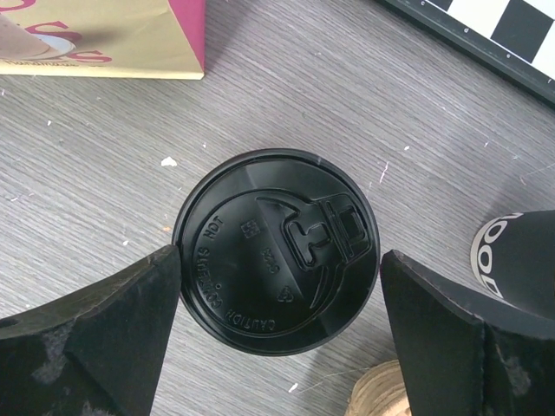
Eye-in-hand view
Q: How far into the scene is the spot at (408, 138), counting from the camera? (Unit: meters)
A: approximately 0.274 m
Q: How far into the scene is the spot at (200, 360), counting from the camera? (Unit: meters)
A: approximately 0.266 m
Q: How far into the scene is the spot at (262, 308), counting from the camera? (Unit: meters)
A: approximately 0.140 m
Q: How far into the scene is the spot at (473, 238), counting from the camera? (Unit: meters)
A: approximately 0.280 m
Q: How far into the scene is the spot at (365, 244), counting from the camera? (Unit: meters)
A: approximately 0.140 m
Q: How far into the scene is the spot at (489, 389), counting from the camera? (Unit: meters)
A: approximately 0.070 m
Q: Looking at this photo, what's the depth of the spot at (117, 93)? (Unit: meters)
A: approximately 0.259 m
